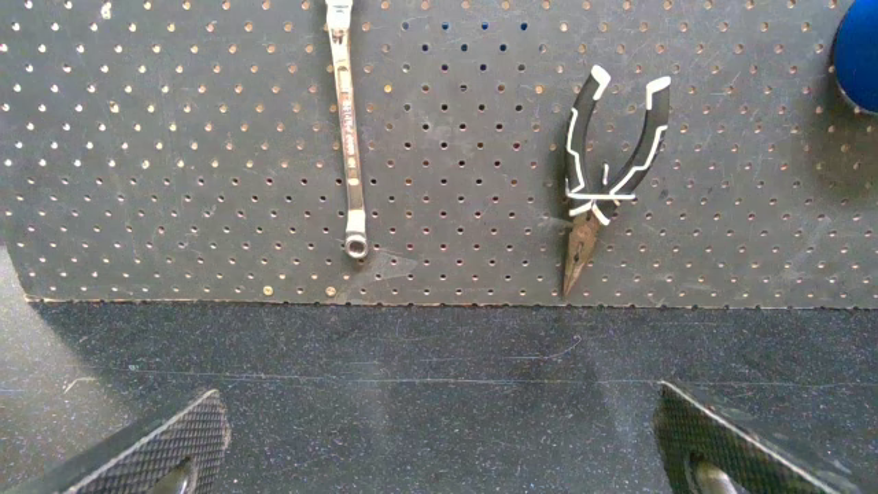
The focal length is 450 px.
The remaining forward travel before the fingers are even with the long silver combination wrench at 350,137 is 23.4 centimetres.
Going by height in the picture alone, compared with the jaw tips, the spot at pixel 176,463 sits lower.
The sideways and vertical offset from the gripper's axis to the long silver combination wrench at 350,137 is 7.0 centimetres to the left and 0.5 centimetres up.
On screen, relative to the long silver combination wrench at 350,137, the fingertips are lower.
